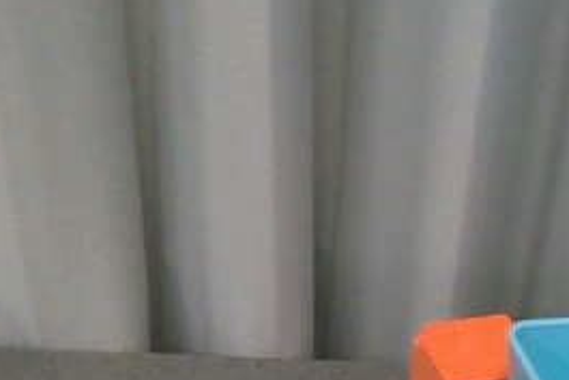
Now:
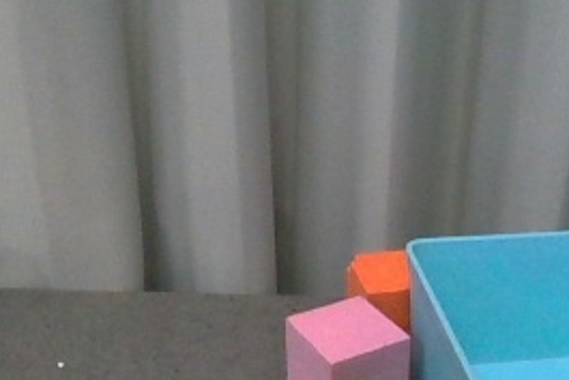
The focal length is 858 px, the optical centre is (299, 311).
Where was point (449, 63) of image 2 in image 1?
[542, 73]
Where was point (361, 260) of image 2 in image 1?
[433, 331]
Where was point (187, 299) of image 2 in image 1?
[205, 365]
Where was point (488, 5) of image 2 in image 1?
out of view
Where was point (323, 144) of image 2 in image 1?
[377, 173]
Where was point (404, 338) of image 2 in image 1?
out of view
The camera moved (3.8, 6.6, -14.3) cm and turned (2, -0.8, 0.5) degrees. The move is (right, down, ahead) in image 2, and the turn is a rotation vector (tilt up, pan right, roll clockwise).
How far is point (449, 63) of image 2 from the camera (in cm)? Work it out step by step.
Same point in image 1: (542, 73)
Lens distortion: small
Without the rotation = (542, 73) rotated by (-2, 0.8, -0.5) degrees = (551, 102)
Disparity in x = 551 - 449 = 102 px
Pixels from centre = 551 - 299 = 252 px
Depth = (focal length × move right - pixels from centre × move ahead) / disparity = (858 × 3.8 - 252 × (-14.3)) / 102 = (3260.4 - (-3603.6)) / 102 = 6864 / 102 = 67.3 cm
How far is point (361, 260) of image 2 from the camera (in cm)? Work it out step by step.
Same point in image 1: (433, 331)
Lens distortion: small
Without the rotation = (433, 331) rotated by (-2, 0.8, -0.5) degrees = (446, 360)
Disparity in y = 360 - 260 = 100 px
Pixels from centre = 360 - 311 = 49 px
Depth = (focal length × move down - pixels from centre × move ahead) / disparity = (858 × 6.6 - 49 × (-14.3)) / 100 = (5662.8 - (-700.7)) / 100 = 6363.5 / 100 = 63.6 cm
